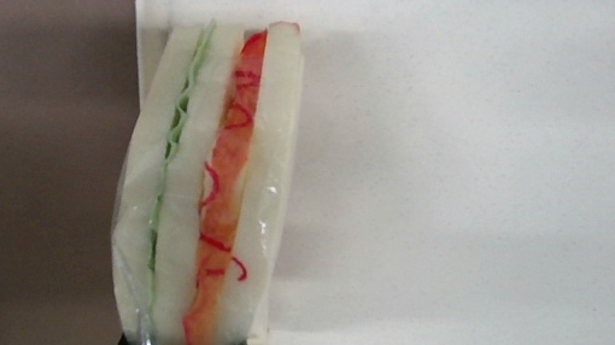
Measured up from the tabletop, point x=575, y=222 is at 0.0 in.
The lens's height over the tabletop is 8.0 in.
